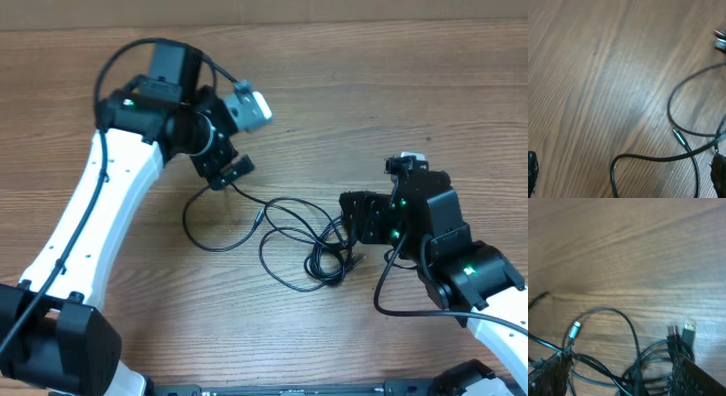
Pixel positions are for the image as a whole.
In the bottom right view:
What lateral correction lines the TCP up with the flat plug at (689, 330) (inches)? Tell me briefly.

Something like 3 in right.

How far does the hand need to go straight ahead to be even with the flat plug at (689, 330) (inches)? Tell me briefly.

Roughly 5 in ahead of the tips.

